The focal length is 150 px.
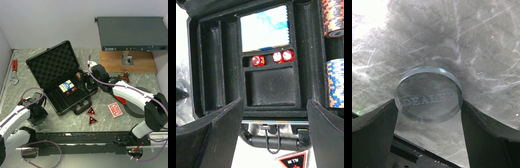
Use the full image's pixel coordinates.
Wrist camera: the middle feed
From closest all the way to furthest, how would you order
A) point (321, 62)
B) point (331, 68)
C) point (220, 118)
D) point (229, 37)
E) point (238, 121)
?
point (220, 118), point (238, 121), point (331, 68), point (321, 62), point (229, 37)

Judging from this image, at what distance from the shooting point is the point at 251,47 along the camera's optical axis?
27.7cm

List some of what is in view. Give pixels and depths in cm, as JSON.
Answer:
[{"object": "blue card deck", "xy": [264, 28], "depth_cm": 26.2}, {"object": "orange-and-black roll", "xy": [338, 17], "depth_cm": 19.1}, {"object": "blue-and-orange roll", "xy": [342, 82], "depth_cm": 19.0}, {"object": "handle", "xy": [275, 141], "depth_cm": 26.8}]

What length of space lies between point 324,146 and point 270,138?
0.644 ft

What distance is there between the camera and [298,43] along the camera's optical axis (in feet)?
0.801

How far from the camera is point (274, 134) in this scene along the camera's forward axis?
10.96 inches

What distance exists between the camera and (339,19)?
19.1 centimetres

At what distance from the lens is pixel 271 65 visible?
27.0 cm

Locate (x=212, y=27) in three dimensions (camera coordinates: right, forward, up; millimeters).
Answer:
(-99, 335, 120)

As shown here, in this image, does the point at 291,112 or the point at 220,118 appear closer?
the point at 220,118

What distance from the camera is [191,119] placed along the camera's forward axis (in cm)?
39.9

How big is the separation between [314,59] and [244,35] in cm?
13.5

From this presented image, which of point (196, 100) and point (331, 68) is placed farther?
point (196, 100)

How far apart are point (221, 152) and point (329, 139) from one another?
2.64 inches

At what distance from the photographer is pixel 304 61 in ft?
0.811

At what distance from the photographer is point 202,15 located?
30.8 cm

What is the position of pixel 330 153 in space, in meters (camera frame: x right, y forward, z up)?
(0.037, 0.076, -0.037)

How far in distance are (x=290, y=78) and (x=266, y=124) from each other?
0.288ft
